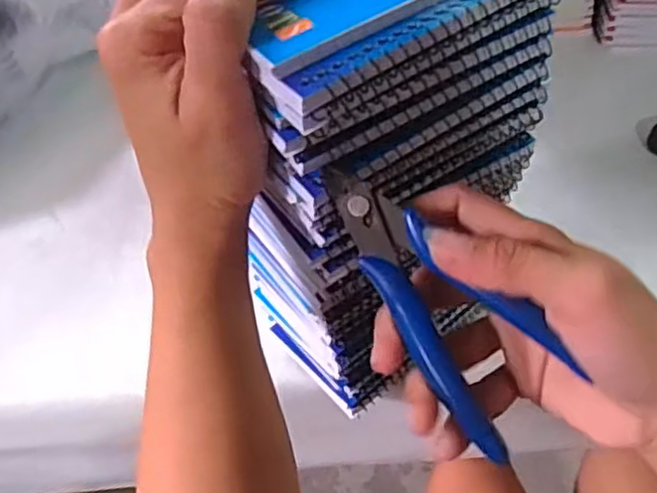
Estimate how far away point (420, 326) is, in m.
0.23
